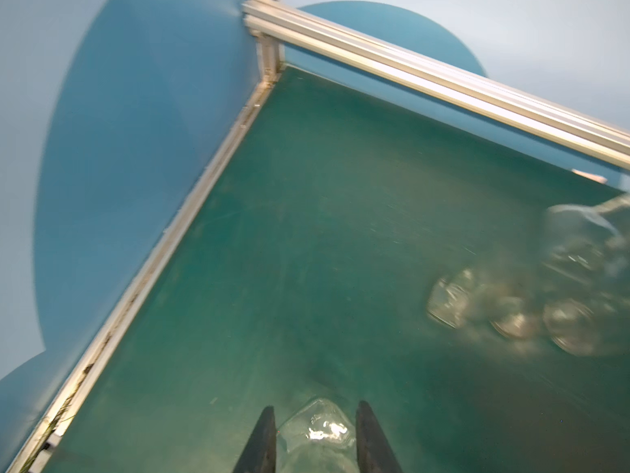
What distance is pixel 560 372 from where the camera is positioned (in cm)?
34.7

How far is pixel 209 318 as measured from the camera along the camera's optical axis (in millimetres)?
344

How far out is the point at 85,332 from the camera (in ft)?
1.125

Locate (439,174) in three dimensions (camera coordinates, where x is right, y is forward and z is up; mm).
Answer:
(202, 451, 92)

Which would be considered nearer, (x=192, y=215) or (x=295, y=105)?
(x=192, y=215)

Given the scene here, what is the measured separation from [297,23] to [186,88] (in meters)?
0.194

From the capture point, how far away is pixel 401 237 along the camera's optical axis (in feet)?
1.322

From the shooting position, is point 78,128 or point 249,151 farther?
point 249,151

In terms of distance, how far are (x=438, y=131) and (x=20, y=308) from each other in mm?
601

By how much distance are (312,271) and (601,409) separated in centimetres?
40.5

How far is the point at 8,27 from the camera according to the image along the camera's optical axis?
0.669ft

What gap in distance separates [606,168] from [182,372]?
2.256 feet

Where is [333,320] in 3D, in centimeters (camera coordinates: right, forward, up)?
(2.4, 35.2, -10.5)

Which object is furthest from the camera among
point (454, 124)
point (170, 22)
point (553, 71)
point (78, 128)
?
point (454, 124)

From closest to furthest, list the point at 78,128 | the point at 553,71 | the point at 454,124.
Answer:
the point at 78,128, the point at 553,71, the point at 454,124

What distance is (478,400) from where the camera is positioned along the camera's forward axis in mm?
326

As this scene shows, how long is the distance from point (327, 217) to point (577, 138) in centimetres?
37.7

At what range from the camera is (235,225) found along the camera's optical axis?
1.294 feet

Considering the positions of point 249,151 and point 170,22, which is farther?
point 249,151

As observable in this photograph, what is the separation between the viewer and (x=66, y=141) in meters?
0.259

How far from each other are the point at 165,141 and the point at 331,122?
0.848 ft

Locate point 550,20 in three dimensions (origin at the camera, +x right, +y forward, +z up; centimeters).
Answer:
(29.1, 35.8, 24.9)

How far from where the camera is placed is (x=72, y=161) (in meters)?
0.268
